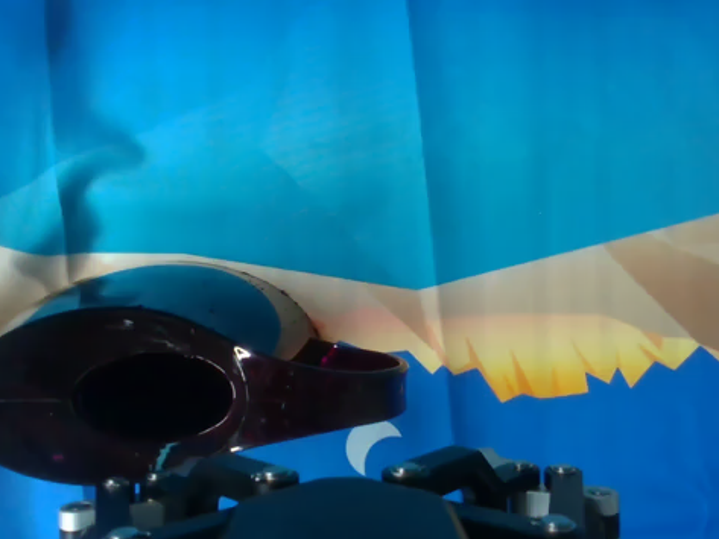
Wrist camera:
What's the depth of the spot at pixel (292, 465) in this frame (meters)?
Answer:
0.425
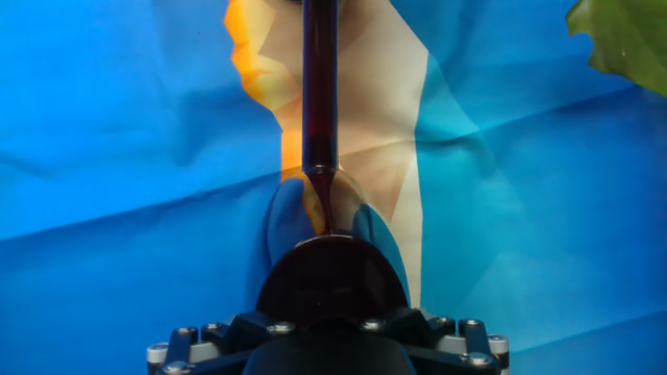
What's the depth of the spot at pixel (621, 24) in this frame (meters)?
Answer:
0.328
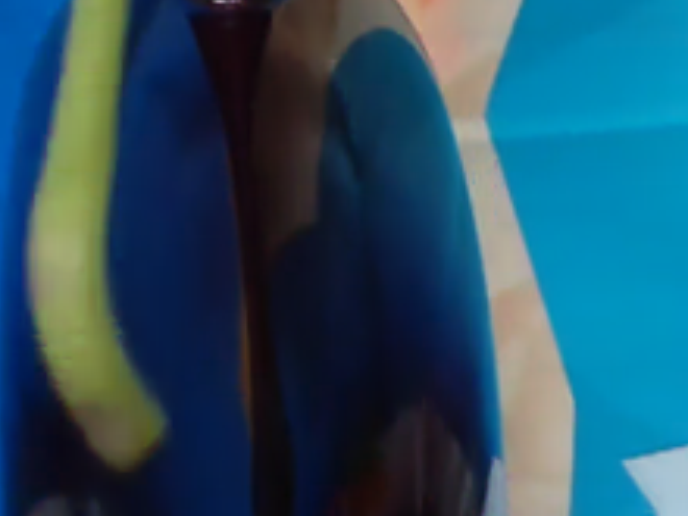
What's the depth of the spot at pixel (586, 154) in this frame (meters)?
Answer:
0.523
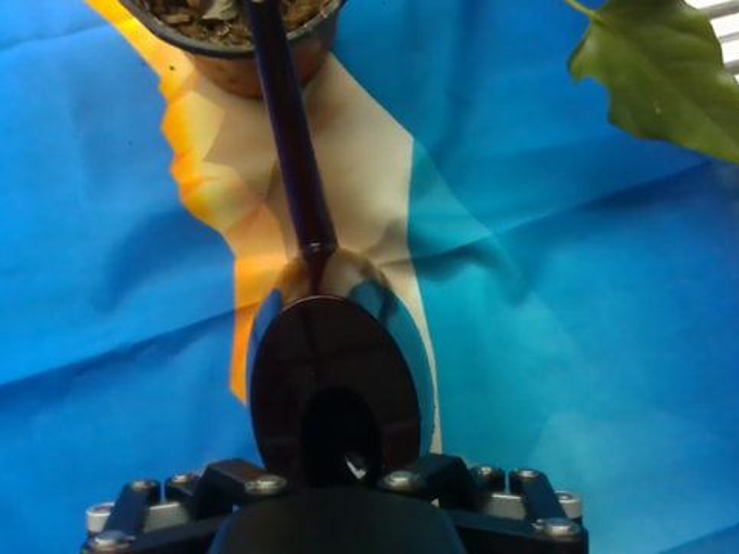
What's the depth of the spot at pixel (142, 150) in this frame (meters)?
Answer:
0.454
